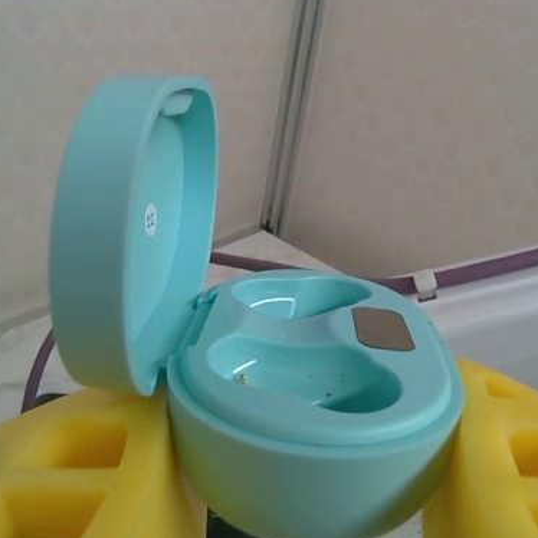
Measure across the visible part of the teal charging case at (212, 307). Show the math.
Actual size ≈ 5.7 cm
Edge pixels: (66, 152), (410, 516)
Apparent size = sqrt((410 - 66)^2 + (516 - 152)^2) = 501 px
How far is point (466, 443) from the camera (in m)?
0.064
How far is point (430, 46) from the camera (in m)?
0.788
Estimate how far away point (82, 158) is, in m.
0.057
